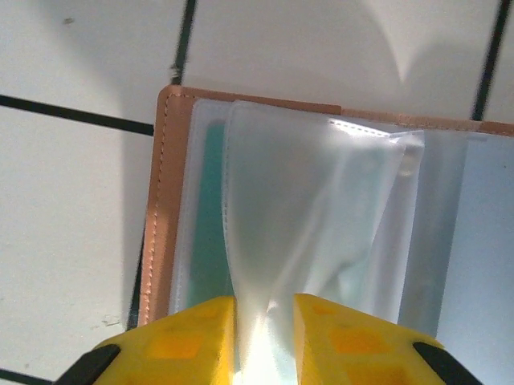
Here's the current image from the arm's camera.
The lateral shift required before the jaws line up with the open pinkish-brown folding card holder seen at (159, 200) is 35 millimeters left.
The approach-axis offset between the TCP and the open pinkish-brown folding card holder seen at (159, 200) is 26 millimeters.
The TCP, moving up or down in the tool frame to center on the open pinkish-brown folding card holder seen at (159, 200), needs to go 24 millimeters up.
